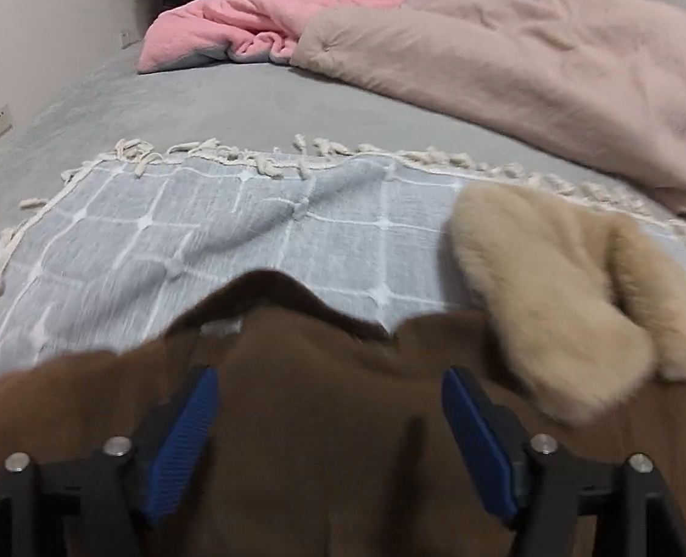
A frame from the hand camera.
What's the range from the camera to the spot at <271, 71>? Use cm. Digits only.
51.3

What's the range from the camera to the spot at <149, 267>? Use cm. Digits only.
22.7

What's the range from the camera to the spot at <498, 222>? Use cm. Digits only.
22.6

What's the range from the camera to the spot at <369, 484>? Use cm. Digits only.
13.0

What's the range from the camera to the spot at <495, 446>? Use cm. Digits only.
7.7

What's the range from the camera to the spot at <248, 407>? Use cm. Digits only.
14.0

